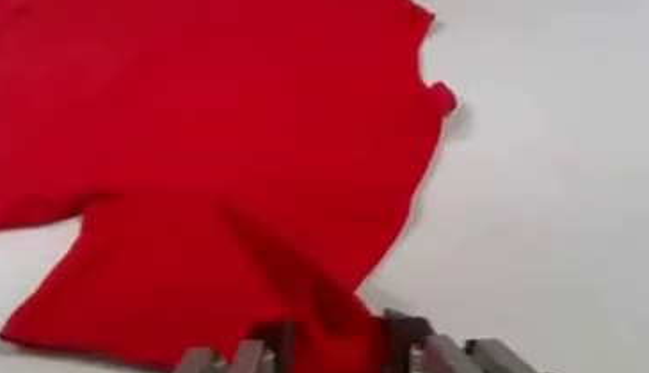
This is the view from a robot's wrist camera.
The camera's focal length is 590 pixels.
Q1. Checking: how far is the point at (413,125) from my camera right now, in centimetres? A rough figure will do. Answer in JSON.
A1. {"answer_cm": 35}

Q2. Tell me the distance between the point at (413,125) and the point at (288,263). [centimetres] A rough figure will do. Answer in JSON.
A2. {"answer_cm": 13}

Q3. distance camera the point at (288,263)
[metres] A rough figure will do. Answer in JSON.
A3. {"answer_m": 0.27}

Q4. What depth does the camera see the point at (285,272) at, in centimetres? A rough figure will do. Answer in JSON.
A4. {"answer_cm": 27}

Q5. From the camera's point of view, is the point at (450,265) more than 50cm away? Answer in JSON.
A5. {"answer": false}

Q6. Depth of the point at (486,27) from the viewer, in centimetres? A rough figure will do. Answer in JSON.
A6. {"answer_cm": 47}

